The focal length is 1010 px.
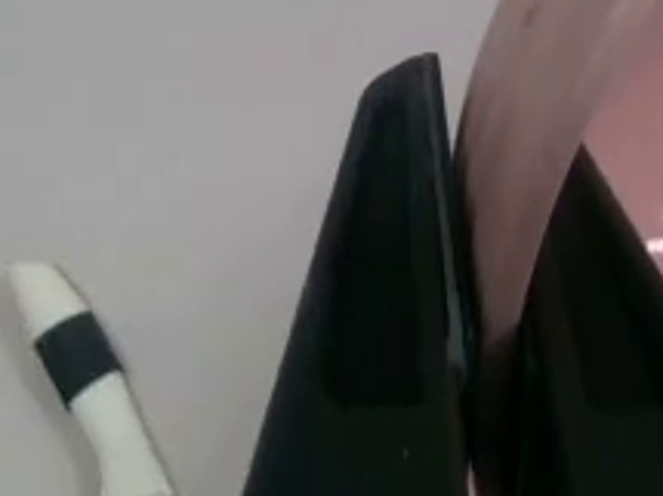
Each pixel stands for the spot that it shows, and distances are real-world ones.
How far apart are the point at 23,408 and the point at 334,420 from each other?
297mm

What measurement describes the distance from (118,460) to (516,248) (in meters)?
0.279

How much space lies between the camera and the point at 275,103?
1.422 ft

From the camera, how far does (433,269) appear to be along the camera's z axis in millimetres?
86

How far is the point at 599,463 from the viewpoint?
0.235 feet

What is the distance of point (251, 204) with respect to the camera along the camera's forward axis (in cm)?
40.7

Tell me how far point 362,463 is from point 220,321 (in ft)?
1.020

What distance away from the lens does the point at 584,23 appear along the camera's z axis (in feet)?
0.261

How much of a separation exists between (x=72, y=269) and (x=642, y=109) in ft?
0.921

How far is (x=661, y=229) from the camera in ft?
0.472

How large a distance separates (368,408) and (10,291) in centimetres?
31.5

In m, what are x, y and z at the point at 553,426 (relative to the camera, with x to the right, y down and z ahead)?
(0.017, 0.013, 0.076)

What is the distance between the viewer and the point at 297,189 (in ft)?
1.360

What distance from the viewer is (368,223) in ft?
0.301

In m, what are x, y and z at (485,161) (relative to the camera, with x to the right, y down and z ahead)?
(0.014, -0.008, 0.093)

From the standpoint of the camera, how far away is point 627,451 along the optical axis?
0.072 m

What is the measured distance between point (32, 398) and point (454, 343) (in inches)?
11.61

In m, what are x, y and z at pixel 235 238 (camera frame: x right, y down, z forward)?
(-0.037, -0.004, 0.398)
